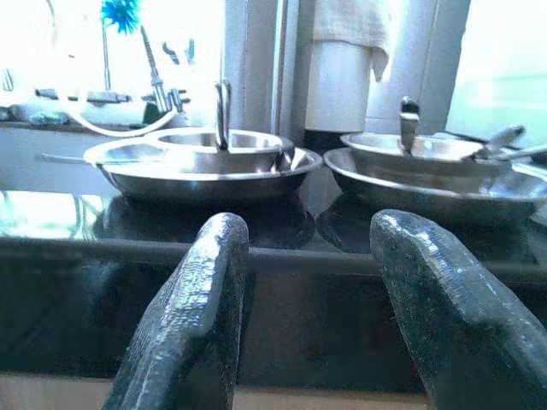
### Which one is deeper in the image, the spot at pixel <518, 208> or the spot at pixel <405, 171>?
the spot at pixel <405, 171>

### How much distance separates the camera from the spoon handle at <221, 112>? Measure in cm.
24.2 centimetres

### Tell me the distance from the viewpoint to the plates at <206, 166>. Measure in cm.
25.3 centimetres

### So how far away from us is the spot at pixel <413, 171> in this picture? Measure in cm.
25.4 centimetres

